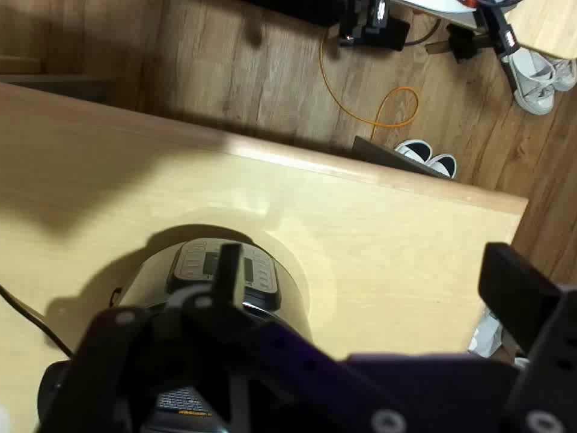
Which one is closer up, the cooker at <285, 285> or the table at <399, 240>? The cooker is in front.
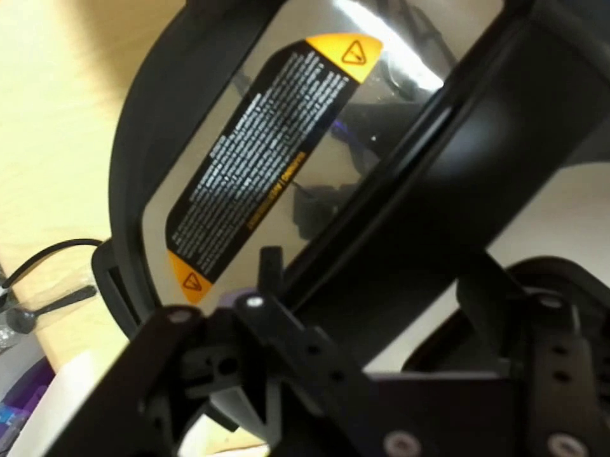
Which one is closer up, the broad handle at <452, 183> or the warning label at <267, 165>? The broad handle is in front.
